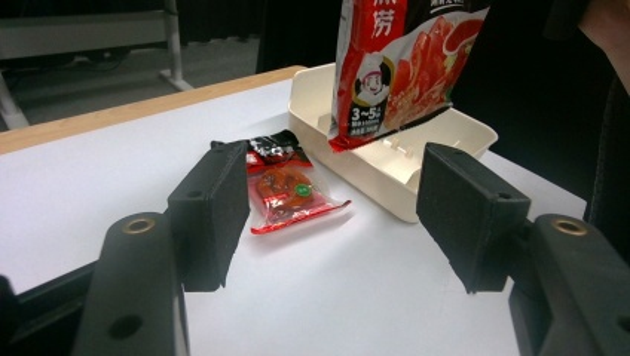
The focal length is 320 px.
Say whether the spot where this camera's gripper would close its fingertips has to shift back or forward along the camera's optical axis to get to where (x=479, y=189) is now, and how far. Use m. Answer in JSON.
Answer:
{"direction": "back", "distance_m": 0.029}

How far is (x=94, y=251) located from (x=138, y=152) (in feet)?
0.469

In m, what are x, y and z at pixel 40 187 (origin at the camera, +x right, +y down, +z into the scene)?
(-0.267, 0.009, 0.312)

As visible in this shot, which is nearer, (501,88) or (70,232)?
(70,232)

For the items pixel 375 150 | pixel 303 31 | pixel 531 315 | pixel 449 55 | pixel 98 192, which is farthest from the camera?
pixel 303 31

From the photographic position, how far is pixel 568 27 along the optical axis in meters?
0.282

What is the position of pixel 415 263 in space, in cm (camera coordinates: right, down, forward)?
(10.2, 8.7, 32.8)

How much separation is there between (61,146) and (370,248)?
1.184 ft

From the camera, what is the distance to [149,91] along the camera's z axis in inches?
70.15

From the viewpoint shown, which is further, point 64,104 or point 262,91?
point 64,104

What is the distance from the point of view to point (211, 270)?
0.259 feet

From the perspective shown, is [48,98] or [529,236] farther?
[48,98]

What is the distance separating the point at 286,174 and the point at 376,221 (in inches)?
4.54

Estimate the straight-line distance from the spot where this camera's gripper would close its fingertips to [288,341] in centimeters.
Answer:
19.1

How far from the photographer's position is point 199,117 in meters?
0.458

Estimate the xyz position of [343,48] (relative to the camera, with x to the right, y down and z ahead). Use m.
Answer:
(0.022, -0.098, 0.242)

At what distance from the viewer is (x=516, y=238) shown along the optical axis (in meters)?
0.075

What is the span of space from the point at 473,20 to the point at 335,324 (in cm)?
27.7

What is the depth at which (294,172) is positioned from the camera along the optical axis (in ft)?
1.219

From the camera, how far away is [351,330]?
0.262 m

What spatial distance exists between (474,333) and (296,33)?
1415mm

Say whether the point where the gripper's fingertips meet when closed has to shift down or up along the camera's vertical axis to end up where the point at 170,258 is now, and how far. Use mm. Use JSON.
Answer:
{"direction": "down", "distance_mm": 20}

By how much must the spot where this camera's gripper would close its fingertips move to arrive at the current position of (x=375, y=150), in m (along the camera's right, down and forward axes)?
(0.083, -0.036, 0.364)

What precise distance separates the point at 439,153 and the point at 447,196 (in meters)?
0.014

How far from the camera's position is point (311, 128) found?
0.397 m

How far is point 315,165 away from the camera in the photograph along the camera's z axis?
1.386 ft

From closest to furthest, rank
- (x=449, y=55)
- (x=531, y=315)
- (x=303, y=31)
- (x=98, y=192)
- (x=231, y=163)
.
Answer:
1. (x=531, y=315)
2. (x=231, y=163)
3. (x=449, y=55)
4. (x=98, y=192)
5. (x=303, y=31)
